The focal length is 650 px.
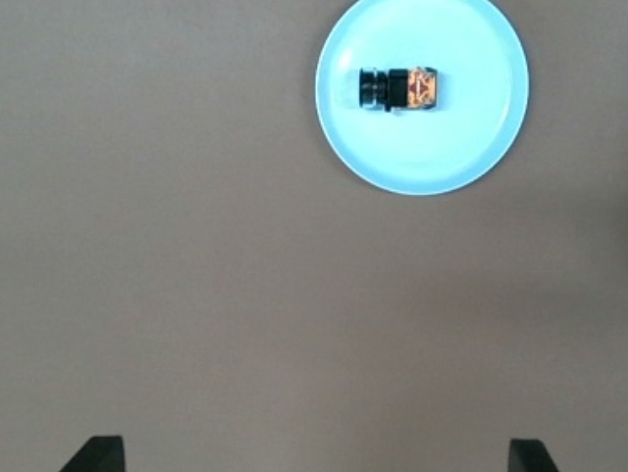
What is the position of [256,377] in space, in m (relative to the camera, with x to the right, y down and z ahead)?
(-0.057, 0.140, 0.655)

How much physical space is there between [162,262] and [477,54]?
0.353m

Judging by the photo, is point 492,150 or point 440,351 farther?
point 440,351

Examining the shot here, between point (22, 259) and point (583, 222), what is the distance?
540mm

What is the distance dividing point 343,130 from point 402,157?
0.192 feet

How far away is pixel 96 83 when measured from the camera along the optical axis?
2.002 ft

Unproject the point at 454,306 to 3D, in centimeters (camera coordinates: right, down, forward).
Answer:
(13.5, 6.8, 61.8)

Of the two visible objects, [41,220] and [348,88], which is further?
[41,220]

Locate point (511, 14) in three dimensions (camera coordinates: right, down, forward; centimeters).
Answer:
(17.4, -19.5, 55.8)

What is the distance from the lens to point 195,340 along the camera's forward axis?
25.72 inches

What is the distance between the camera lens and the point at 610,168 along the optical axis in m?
0.576

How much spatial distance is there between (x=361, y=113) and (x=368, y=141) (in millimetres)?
26

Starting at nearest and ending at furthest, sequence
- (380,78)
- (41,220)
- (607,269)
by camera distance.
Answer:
(380,78) → (607,269) → (41,220)

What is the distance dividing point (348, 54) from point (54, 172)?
0.983 ft

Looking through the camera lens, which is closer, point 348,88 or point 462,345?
point 348,88

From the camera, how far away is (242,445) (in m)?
0.673

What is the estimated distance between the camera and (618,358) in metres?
0.612

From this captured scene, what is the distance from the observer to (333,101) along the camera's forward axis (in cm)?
58.1

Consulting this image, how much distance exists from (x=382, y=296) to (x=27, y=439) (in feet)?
1.314

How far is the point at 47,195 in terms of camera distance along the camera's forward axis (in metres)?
0.638

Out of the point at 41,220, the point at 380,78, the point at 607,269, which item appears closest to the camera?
the point at 380,78

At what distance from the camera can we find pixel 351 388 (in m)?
0.647

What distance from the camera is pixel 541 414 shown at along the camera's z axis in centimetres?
63.2
